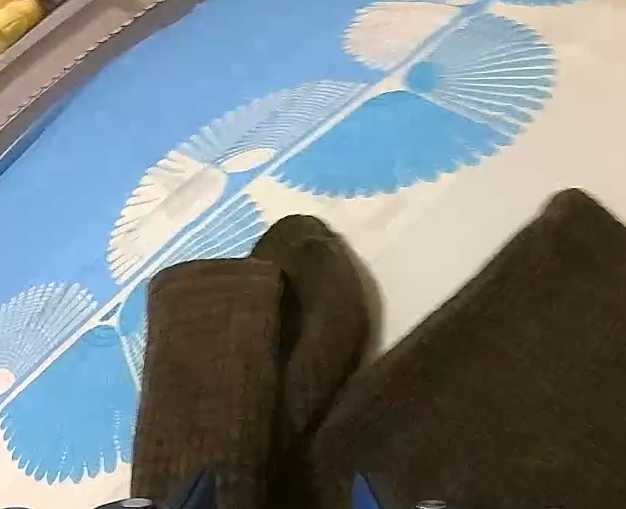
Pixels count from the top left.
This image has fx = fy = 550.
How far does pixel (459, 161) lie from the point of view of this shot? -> Approximately 14.9 in.
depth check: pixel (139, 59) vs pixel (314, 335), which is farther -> Pixel (139, 59).
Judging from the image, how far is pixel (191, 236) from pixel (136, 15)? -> approx 41.3 in
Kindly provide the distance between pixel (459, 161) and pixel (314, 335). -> Roughly 6.7 in.
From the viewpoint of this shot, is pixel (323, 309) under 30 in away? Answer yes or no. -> Yes
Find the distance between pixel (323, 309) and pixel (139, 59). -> Approximately 32.0 in.
